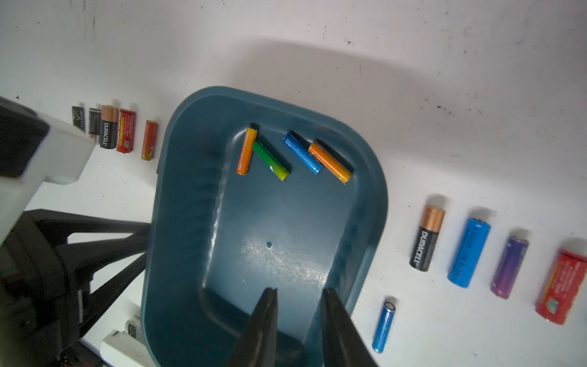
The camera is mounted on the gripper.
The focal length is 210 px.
Question: In the camera's picture, would you move the gripper up or down to point at the orange battery near x=316, y=149?
Answer: Up.

Question: In the gripper frame, how far must I translate up or down so I'm aligned with the slim green battery near x=260, y=149? [inches] Round it.
Answer: Up by 1 in.

Question: How far must the fingertips go to be at the small blue battery near x=478, y=228? [inches] Round it.
Answer: 6 in.

Question: How far forward along the gripper's axis does the slim green battery near x=260, y=149 sit relative to the gripper's fingertips? [inches] Round it.
Answer: 5 in.

Question: Do I correct left or right to get aligned with the slim green battery near x=260, y=149?
Answer: Left.

Question: From the camera, how far is the orange battery near x=316, y=149? [inches] Round it.
Answer: 7 in.

Question: Is the gripper to the left of the orange battery near x=316, y=149 in the image?
Answer: Yes.

